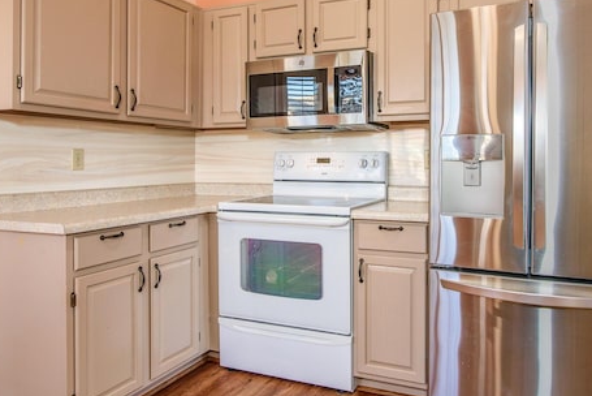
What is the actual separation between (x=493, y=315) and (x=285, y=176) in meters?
1.56

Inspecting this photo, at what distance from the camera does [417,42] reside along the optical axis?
243cm

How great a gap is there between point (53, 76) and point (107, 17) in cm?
43

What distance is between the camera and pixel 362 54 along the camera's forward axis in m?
2.46

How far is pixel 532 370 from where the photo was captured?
5.67 ft

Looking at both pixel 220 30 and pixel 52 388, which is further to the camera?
pixel 220 30

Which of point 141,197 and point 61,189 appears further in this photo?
point 141,197

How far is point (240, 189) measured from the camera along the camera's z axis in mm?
3245

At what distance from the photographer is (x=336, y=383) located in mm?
2337

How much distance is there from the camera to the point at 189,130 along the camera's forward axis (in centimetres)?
333

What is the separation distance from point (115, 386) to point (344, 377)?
101cm

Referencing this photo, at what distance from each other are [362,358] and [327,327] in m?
0.22

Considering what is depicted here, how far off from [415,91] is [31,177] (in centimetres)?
190

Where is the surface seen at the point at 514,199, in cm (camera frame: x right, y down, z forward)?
(79, 1, 173)

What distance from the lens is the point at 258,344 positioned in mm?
2504

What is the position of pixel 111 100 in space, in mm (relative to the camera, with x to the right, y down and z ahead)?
(-891, -470, 2382)

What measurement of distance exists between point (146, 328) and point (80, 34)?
1.35 meters

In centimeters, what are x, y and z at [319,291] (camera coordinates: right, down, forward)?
(12, 45, 236)

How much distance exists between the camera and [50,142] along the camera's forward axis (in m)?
2.39

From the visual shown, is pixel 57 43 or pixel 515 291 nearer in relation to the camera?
pixel 515 291

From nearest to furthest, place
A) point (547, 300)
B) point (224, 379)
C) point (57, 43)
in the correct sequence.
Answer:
1. point (547, 300)
2. point (57, 43)
3. point (224, 379)

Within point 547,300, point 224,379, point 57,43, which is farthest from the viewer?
point 224,379

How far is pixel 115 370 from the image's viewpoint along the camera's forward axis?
6.81 feet
